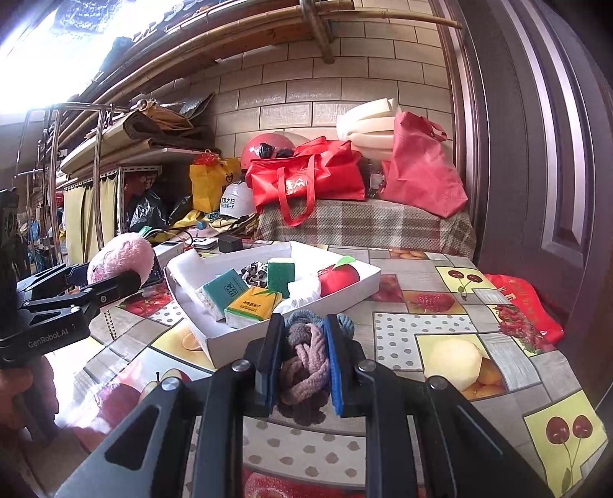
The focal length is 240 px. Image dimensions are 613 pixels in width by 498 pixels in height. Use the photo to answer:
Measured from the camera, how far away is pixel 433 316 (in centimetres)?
31.5

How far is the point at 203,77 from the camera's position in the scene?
3.399 ft

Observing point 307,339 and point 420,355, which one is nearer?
point 307,339

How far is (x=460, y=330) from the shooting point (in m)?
0.273

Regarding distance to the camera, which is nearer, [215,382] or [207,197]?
[215,382]

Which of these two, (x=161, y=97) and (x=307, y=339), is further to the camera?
(x=161, y=97)

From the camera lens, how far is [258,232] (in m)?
0.852

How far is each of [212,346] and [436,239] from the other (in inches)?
26.18

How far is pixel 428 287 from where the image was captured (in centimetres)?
40.8

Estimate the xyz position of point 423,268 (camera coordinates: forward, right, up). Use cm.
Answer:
(48.7, 27.0, -2.1)

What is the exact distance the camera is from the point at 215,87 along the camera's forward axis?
41.04 inches

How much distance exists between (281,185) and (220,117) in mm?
754

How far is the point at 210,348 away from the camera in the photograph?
207 millimetres

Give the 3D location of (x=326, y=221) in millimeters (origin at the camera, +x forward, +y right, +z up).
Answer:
(768, 74, 123)

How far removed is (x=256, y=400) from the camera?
0.063 metres

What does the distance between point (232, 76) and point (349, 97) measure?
69.0cm

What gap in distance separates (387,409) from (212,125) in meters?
1.441

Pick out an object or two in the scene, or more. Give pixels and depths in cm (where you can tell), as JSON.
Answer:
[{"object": "plush", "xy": [119, 255], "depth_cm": 14.3}, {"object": "plaid-covered bench", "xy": [364, 226], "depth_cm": 73.4}, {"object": "red bag", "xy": [525, 307]}, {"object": "white box", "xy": [238, 345], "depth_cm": 22.8}]
